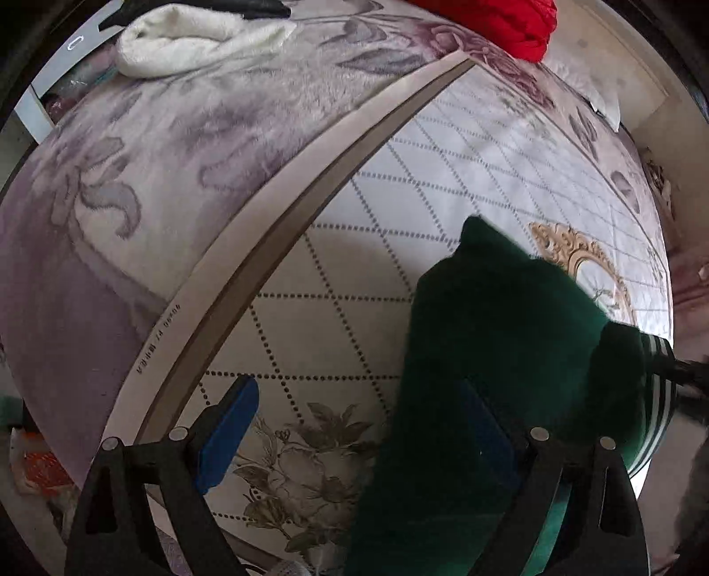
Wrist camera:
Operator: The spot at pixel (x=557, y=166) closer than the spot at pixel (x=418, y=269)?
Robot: No
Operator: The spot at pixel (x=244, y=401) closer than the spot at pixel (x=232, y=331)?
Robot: Yes
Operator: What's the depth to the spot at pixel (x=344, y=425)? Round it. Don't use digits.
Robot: Seventeen centimetres
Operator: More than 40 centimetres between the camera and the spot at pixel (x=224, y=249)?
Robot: No
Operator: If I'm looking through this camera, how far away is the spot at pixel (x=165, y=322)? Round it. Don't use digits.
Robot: Sixteen centimetres
